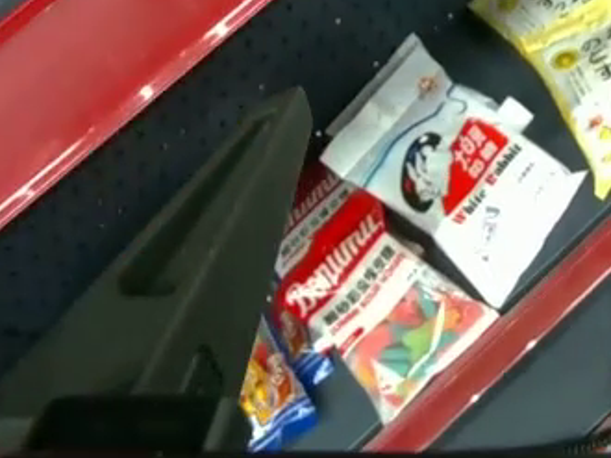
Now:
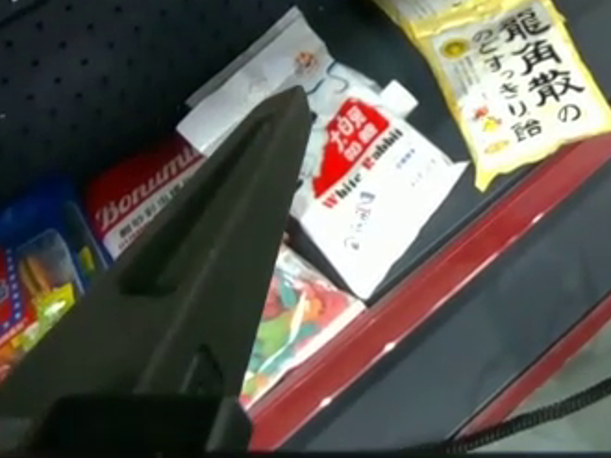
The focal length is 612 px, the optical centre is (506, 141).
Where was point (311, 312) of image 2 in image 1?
[450, 321]
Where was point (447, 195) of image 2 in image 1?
[568, 205]
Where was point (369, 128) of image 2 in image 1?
[489, 146]
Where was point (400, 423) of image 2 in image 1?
[541, 418]
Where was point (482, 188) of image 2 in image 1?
[601, 196]
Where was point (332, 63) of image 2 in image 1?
[451, 86]
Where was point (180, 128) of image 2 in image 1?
[323, 158]
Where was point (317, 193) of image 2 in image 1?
[447, 211]
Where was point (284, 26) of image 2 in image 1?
[404, 54]
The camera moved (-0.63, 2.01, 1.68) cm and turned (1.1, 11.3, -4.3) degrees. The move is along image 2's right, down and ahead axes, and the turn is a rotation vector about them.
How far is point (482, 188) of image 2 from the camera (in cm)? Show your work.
In image 1: (601, 196)
Lens distortion: small
Corrected for the turn = (601, 196) rotated by (-1.1, -11.3, 4.3) degrees = (475, 210)
Parallax in y = 210 - 188 = 22 px
Pixels from centre = 210 - 141 = 69 px
Depth = (focal length * move down - pixels from centre * move ahead) / parallax = (612 * 2.01 - 69 * 1.68) / 22 = (1230.12 - 115.92) / 22 = 1114.2 / 22 = 50.6 cm
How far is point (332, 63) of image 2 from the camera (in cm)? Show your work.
In image 1: (451, 86)
Lens distortion: small
Corrected for the turn = (451, 86) rotated by (-1.1, -11.3, 4.3) degrees = (330, 87)
Parallax in y = 87 - 63 = 24 px
Pixels from centre = 87 - 141 = -54 px
Depth = (focal length * move down - pixels from centre * move ahead) / parallax = (612 * 2.01 - (-54) * 1.68) / 24 = (1230.12 - (-90.72)) / 24 = 1320.84 / 24 = 55.0 cm
